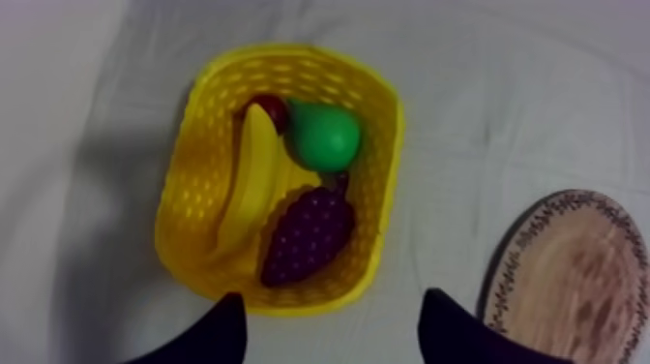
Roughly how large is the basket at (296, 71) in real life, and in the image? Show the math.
Physical size ≈ 18.7 cm
Edge pixels: (174, 152), (390, 206)
Size in the image = √((390 − 174)² + (206 − 152)²) = 223 px
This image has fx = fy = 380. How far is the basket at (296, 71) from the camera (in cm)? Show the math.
Depth = focal length × physical size / size in the image = 380 × 18.7 / 223 = 31.9 cm
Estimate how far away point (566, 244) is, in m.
0.401
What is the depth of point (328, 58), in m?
0.311
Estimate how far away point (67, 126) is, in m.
0.378
